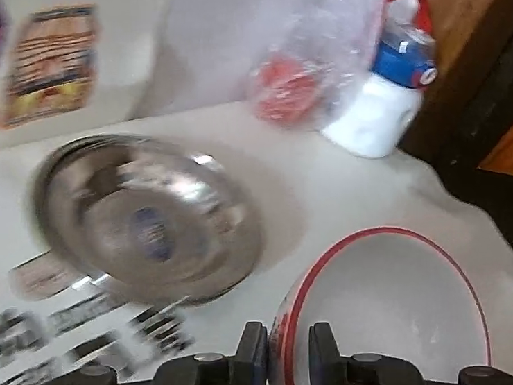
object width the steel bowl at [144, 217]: 165 millimetres
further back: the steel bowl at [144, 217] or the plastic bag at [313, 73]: the plastic bag
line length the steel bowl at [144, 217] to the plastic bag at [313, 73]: 234 millimetres
